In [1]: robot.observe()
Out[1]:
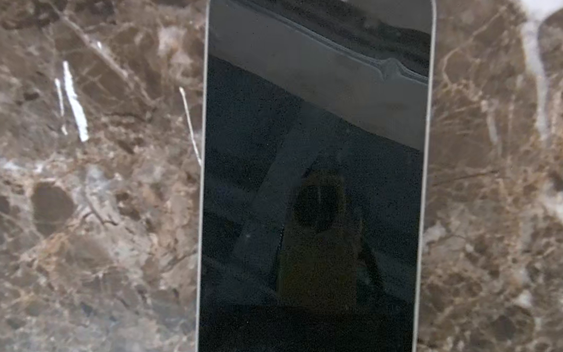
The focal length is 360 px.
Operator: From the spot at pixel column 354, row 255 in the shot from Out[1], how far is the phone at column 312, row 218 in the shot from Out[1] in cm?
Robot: 1.8
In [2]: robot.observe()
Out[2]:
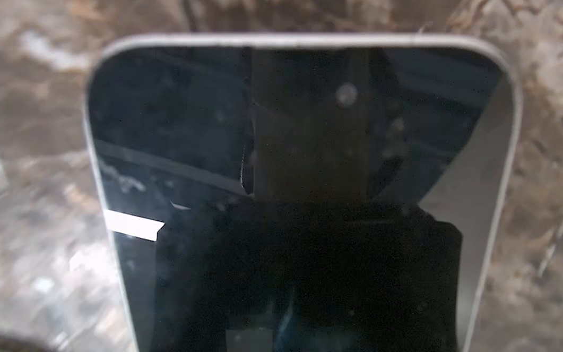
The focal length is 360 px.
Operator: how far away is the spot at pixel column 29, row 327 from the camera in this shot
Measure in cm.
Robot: 10.1
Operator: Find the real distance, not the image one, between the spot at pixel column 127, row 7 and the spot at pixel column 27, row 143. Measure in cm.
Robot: 4.0
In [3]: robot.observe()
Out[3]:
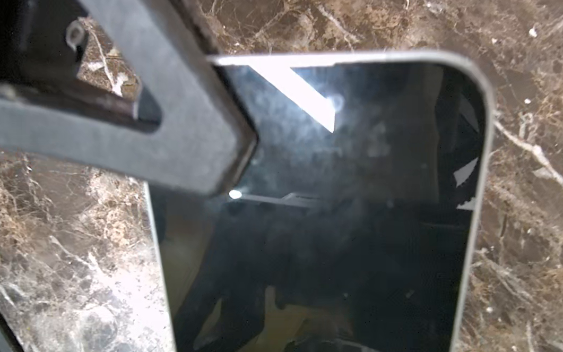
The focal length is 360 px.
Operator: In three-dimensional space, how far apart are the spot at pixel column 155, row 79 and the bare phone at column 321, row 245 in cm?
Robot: 4.4
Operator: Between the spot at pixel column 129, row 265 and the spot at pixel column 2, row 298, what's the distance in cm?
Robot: 10.9
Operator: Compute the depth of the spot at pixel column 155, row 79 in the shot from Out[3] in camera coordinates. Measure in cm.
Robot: 6.8
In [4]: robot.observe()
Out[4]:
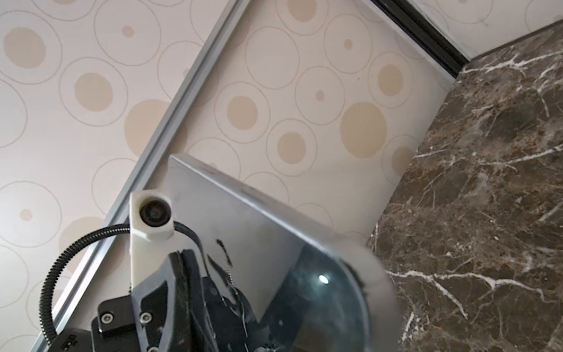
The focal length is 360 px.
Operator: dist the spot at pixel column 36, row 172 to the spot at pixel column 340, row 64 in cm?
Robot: 57.3
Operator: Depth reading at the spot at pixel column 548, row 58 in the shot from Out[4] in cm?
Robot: 50.3
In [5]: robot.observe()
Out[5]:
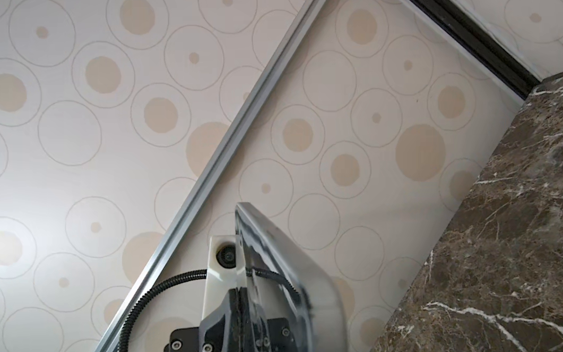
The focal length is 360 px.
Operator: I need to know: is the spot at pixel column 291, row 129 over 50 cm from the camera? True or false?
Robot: True
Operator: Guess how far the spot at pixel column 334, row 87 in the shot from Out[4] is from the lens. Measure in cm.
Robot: 73.4
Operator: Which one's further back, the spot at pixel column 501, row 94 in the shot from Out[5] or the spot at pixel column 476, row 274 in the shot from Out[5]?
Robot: spot at pixel column 501, row 94 in the shot from Out[5]
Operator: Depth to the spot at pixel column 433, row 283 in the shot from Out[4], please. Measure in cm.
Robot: 45.4
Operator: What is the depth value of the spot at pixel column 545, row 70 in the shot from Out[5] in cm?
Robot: 65.8
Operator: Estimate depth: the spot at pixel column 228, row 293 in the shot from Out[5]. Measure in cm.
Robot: 18.8
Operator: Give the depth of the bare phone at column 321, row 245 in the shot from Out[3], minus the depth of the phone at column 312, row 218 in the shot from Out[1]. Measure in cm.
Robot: -4.1
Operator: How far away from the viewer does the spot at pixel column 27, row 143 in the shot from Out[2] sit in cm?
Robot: 9.2
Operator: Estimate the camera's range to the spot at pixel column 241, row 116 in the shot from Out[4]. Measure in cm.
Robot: 69.5
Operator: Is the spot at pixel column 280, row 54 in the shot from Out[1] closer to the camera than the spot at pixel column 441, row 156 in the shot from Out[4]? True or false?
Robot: True
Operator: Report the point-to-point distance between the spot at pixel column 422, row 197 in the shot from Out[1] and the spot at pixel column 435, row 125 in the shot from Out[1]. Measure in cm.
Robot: 2.4
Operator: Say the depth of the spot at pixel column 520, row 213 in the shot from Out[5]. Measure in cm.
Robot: 49.0
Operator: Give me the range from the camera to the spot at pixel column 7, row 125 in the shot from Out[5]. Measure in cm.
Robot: 65.4
